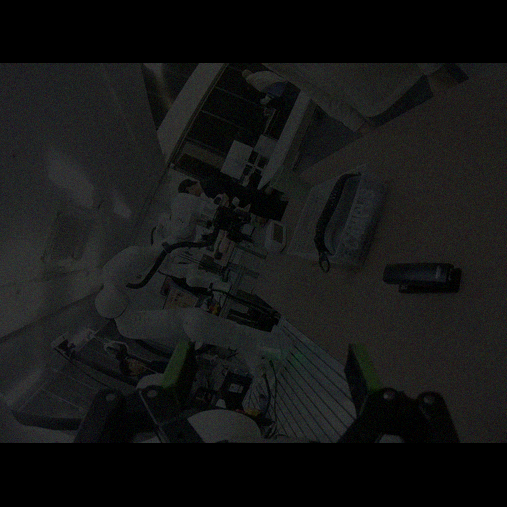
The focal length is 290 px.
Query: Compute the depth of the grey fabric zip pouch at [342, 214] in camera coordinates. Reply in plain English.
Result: It's about 0.58 m away.
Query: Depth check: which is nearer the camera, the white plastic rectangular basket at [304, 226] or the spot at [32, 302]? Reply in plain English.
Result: the white plastic rectangular basket at [304, 226]
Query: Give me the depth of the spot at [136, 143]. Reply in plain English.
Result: Roughly 3.62 m from the viewpoint.
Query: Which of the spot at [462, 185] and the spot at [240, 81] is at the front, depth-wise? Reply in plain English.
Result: Looks like the spot at [462, 185].
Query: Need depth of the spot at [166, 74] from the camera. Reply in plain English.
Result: I'd say 4.97 m.
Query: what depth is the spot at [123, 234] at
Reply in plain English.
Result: Somewhere near 4.92 m.
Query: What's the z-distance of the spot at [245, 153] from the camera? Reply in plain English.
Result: Estimated at 5.23 m.
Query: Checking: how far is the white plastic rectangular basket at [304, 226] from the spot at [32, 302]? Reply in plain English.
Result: That's roughly 2.86 m.
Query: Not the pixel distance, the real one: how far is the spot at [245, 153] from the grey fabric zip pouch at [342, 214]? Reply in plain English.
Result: Straight line: 5.04 m.
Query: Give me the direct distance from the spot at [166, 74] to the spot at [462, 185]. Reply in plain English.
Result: roughly 6.33 m
